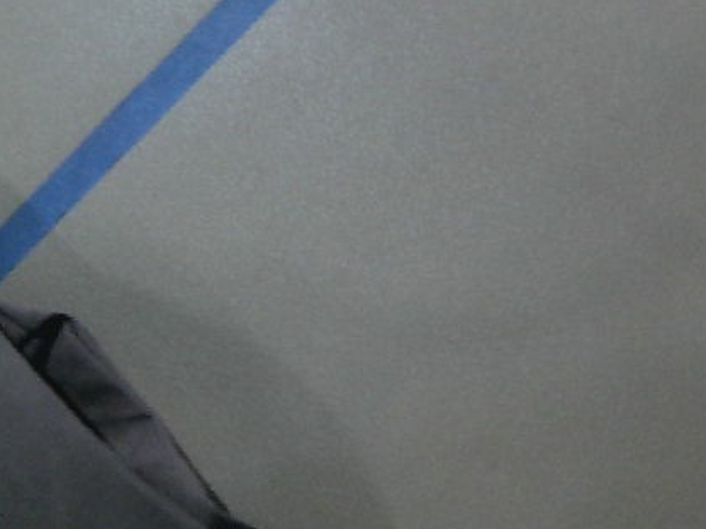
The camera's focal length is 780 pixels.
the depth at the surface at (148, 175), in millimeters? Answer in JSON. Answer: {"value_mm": 180}
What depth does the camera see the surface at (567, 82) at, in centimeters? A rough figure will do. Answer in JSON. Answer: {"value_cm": 17}
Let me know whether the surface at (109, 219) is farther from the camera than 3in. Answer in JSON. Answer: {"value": true}
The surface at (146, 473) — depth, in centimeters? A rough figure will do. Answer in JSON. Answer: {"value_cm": 16}
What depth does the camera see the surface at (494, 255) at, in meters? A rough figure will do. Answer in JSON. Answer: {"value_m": 0.16}
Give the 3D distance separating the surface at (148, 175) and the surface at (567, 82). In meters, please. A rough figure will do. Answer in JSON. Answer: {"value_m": 0.09}
